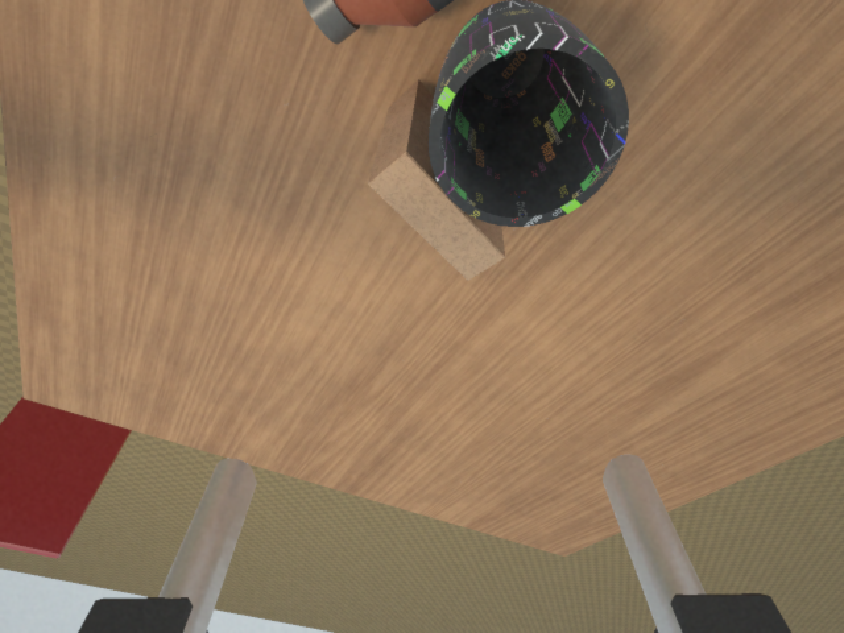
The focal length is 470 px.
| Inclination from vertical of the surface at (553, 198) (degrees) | 0° |
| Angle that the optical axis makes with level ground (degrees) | 46° |
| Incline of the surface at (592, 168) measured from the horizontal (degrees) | 89° |
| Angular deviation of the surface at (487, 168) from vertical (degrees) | 3° |
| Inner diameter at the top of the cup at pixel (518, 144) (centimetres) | 7 centimetres |
